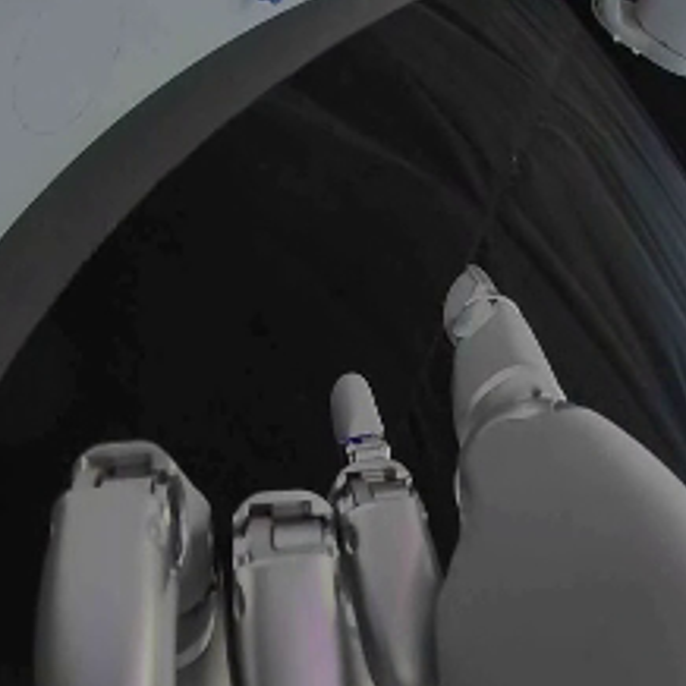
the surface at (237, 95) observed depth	37.5 cm.
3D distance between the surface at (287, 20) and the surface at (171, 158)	13.8 cm.
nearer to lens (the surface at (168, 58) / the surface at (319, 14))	The surface at (168, 58).
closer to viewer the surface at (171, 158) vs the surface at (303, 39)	The surface at (171, 158).
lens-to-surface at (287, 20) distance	36.0 cm.
